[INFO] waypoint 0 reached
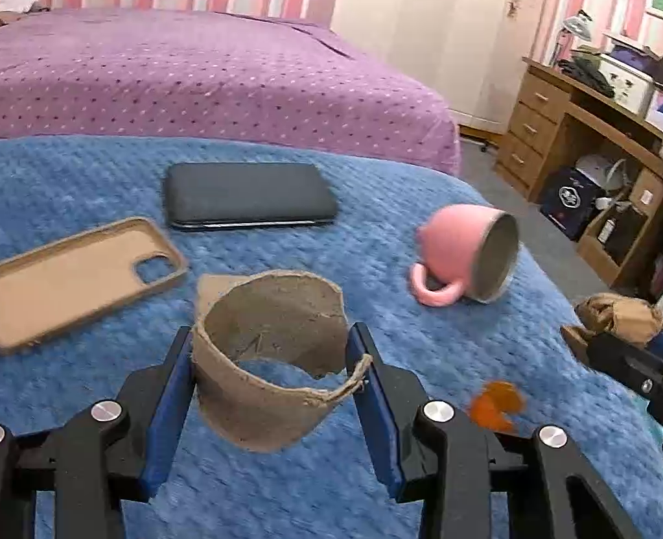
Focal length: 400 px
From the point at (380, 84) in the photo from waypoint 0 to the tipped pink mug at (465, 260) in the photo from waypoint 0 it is 87.3 cm.
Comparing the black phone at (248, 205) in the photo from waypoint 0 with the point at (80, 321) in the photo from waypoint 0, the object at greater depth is the black phone at (248, 205) in the photo from waypoint 0.
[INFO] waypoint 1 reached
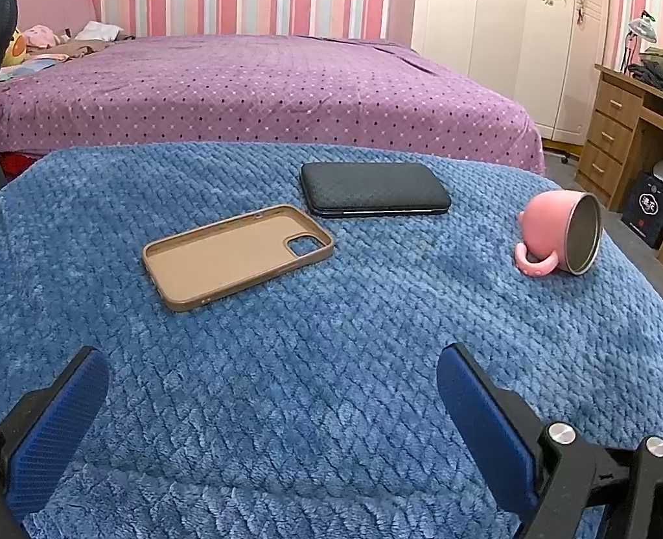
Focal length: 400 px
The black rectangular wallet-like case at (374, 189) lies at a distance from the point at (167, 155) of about 24.0 cm.
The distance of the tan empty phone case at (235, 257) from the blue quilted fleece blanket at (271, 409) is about 14.0 cm.
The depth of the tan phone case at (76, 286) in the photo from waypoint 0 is 22.9 cm.
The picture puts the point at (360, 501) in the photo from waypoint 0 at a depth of 18.2 cm.
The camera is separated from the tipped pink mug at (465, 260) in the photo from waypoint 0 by 29.9 cm.
